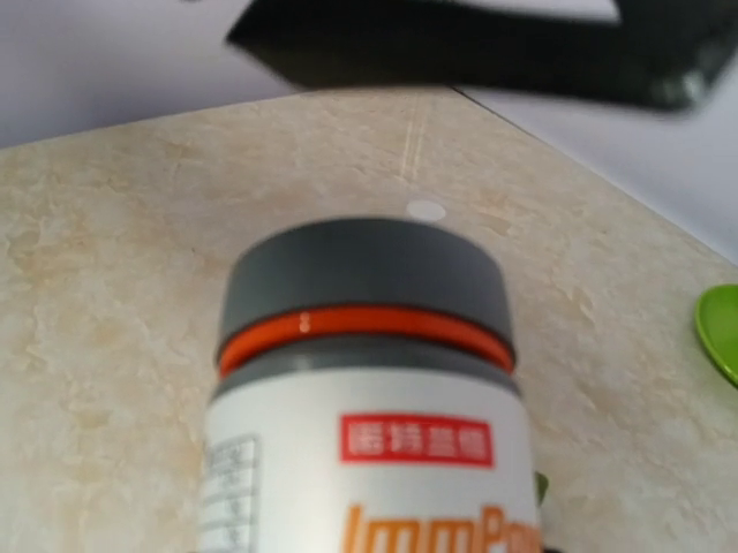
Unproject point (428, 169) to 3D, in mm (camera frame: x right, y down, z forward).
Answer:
(67, -110, 597)

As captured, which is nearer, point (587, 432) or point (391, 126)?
point (587, 432)

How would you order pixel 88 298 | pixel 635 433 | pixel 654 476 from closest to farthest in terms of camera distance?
1. pixel 654 476
2. pixel 635 433
3. pixel 88 298

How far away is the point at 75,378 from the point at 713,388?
43.6 centimetres

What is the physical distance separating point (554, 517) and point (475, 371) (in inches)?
10.56

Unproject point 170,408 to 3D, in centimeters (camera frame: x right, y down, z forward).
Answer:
(-11.3, 7.7, 32.9)

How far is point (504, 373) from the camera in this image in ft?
0.274

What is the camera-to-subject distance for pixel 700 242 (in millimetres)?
553

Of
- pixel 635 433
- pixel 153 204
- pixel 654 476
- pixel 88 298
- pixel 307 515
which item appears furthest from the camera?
pixel 153 204

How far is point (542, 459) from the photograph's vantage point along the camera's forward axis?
13.01 inches

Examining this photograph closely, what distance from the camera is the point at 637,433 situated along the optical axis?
1.152 ft

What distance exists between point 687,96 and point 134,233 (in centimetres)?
45.6

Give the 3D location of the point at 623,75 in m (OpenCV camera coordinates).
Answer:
(0.031, -0.024, 0.066)

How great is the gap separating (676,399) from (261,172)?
0.409 meters

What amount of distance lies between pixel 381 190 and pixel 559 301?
199 millimetres

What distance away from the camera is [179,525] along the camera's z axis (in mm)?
273

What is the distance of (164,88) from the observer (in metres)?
0.664

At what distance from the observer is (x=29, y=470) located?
283 mm

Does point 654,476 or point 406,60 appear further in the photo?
point 654,476

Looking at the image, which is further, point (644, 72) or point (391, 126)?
point (391, 126)

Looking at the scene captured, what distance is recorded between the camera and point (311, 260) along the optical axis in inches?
3.23

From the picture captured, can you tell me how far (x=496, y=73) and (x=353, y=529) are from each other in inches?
2.33

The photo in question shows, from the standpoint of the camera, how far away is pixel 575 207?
57.3 centimetres
